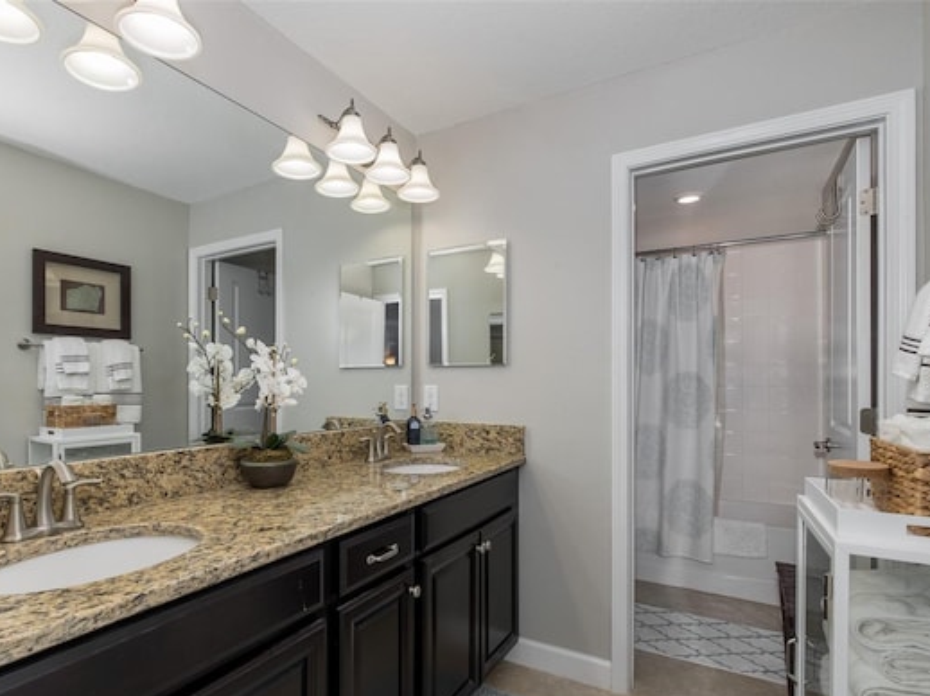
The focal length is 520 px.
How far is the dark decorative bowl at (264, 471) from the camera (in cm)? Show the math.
Opposite edges: (238, 467), (298, 464)
True span ≈ 17.7 cm
Apparent span = √((298 - 238)² + (467 - 464)²) = 60 px
Distance = focal length × true span / apparent span = 520 × 17.7 / 60 = 153.4 cm
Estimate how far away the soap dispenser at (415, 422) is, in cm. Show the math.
Opposite edges: (414, 404), (412, 445)
True span ≈ 19.1 cm
Apparent span = √((414 - 412)² + (445 - 404)²) = 41 px
Distance = focal length × true span / apparent span = 520 × 19.1 / 41 = 242.2 cm
